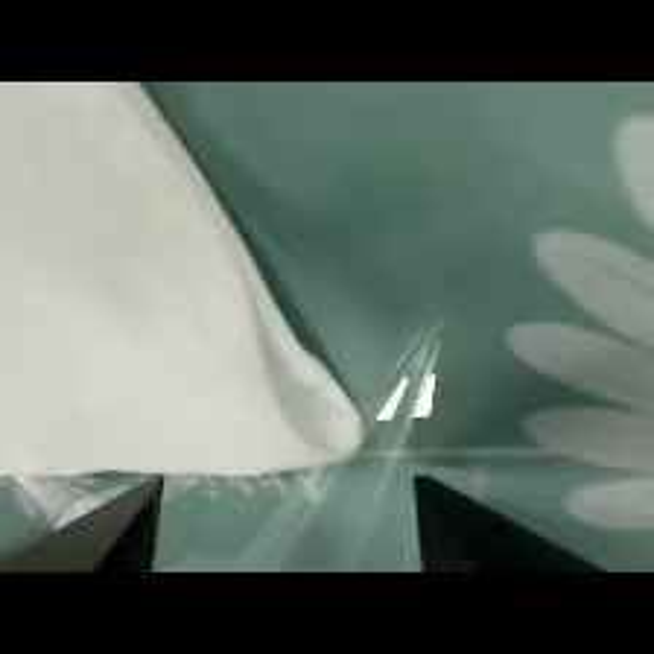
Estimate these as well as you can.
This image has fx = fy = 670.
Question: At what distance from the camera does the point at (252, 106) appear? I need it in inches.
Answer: Relative to the camera, the point at (252, 106) sits at a depth of 5.6 inches.

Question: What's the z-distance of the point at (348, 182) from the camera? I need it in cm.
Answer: The distance from the camera to the point at (348, 182) is 14.3 centimeters.

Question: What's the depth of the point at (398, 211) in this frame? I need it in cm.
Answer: In camera coordinates, the point at (398, 211) has a depth of 14.2 centimeters.

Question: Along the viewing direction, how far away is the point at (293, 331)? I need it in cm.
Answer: The z-distance from the camera to the point at (293, 331) is 18.2 centimeters.

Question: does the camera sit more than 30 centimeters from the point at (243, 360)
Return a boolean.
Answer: false

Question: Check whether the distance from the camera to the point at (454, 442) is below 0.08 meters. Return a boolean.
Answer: false

